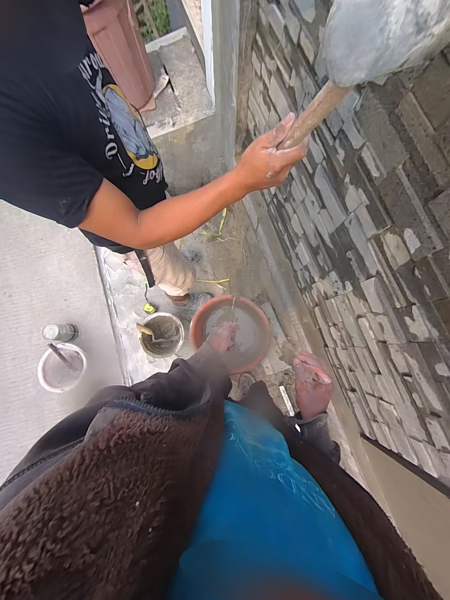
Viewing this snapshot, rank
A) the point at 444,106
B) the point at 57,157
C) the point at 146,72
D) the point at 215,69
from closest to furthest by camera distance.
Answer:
the point at 57,157 < the point at 444,106 < the point at 215,69 < the point at 146,72

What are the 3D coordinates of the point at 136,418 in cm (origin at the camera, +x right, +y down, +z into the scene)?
(-7.3, 9.8, 18.5)

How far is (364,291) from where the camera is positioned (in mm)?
679

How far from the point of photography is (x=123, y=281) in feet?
4.72

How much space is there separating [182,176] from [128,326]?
3.557 feet

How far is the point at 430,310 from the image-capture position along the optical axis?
504mm

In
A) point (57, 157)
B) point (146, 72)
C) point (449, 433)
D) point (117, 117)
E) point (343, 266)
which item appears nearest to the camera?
point (57, 157)

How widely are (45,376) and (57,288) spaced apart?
1.790ft

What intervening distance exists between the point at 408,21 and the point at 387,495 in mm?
1403

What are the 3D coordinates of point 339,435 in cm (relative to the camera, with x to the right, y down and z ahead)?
(54.9, 65.1, 106.9)

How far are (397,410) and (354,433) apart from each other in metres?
0.41

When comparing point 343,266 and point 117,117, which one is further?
point 343,266

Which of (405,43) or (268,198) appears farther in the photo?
(268,198)

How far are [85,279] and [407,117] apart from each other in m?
1.61

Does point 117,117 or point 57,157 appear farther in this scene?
point 117,117

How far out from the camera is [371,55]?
0.18m

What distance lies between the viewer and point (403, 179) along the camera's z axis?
468 mm

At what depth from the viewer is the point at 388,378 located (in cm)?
71.1

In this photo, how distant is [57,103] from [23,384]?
1.55 metres

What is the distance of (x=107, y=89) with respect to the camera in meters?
0.42

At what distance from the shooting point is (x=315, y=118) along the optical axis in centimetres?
29.3

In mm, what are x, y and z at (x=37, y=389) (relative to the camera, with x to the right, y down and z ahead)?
(-1096, 522, 1303)

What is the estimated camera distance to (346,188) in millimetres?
632
